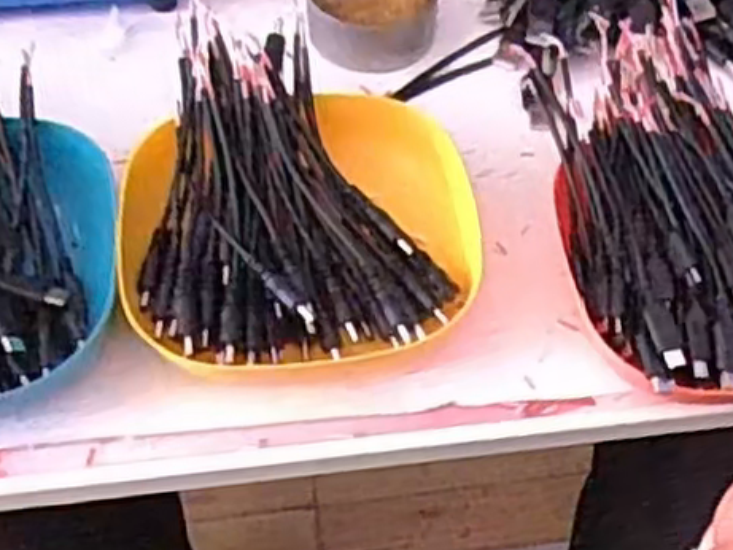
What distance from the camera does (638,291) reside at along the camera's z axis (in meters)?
0.39

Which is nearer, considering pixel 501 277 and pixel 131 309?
pixel 131 309

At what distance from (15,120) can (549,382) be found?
244 millimetres

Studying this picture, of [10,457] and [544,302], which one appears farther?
[544,302]

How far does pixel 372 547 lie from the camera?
91.9 cm

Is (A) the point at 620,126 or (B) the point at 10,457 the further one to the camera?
(A) the point at 620,126

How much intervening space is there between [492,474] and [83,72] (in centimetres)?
55.9

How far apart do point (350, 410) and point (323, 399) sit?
0.036ft

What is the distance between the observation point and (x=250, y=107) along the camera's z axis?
448 mm

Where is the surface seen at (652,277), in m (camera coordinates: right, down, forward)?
(0.109, 0.001, 0.396)

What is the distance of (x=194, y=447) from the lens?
401mm

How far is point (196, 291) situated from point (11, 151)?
0.11 metres

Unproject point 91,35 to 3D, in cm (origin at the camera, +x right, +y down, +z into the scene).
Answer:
(-13.0, -11.4, 52.3)

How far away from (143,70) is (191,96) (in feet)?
0.28

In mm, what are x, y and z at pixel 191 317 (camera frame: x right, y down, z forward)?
(-64, 16, 396)

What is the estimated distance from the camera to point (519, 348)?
423 millimetres

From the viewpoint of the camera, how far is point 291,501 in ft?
3.07

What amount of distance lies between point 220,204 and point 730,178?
210mm

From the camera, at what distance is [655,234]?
404mm

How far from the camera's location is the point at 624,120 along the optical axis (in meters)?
0.44

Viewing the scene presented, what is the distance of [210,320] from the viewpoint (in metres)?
0.40
